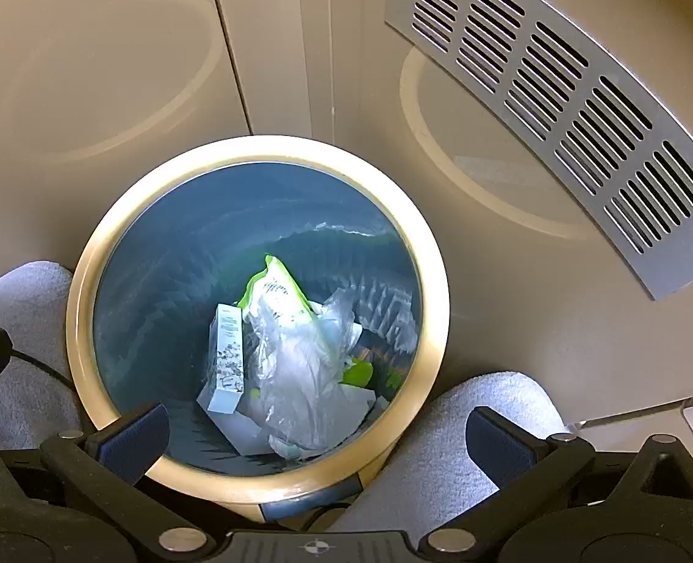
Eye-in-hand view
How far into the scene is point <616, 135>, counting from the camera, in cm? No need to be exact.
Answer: 18
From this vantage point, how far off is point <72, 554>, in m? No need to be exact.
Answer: 0.04
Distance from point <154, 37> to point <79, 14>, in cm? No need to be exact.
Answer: 6
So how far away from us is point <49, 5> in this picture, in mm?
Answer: 183
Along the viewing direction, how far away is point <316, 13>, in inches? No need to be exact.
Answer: 12
